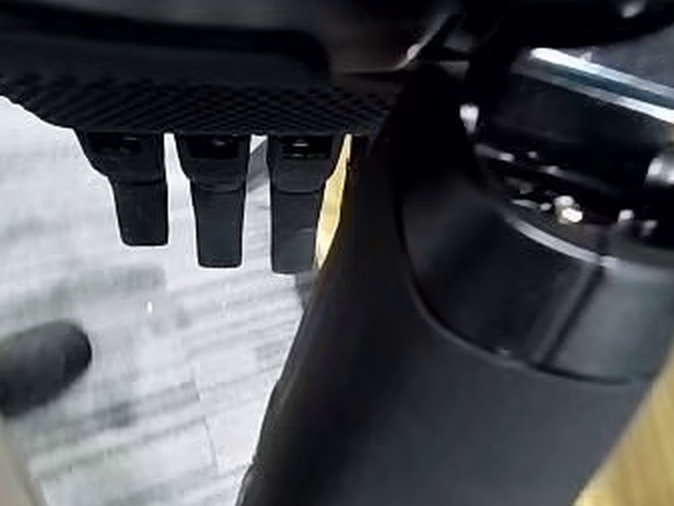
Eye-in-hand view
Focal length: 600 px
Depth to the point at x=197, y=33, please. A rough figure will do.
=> Roughly 54 millimeters.
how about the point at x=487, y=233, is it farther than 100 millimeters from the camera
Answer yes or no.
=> No.
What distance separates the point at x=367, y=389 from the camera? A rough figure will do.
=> Roughly 62 millimeters.
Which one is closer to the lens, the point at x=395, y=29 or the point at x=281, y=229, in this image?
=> The point at x=395, y=29.
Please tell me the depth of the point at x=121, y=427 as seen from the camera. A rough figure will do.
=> Roughly 536 millimeters.
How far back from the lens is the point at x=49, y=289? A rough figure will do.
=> Roughly 512 millimeters.
